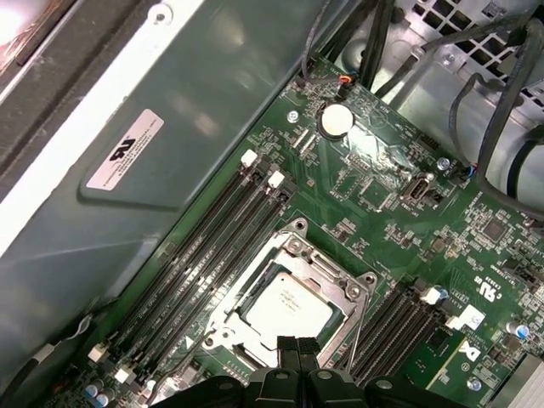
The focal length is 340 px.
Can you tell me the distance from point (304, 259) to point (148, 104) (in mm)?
140

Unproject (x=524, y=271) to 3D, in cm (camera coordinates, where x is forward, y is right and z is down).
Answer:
(20.4, 15.5, 3.9)

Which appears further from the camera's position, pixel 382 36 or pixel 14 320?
pixel 382 36

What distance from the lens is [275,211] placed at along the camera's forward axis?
0.696 ft

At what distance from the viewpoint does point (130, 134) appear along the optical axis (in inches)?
4.00

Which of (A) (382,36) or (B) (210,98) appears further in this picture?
(A) (382,36)

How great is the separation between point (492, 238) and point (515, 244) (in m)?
0.015

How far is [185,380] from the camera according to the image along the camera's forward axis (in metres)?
0.207

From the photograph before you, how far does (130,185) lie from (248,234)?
3.87 inches

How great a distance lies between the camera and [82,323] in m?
0.191

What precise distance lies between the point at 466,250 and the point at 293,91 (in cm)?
15.1

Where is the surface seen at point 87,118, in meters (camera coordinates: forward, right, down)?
(0.068, -0.038, -0.018)

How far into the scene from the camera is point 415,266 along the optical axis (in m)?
0.214

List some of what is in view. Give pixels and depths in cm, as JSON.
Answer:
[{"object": "round coin battery", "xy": [333, 121], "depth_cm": 21.2}, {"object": "cpu cover", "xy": [298, 250], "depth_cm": 20.9}]

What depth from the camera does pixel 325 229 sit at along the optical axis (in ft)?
0.705

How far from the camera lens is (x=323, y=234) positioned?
0.705 feet

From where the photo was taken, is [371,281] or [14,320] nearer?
[14,320]

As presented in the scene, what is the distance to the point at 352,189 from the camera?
0.707 feet
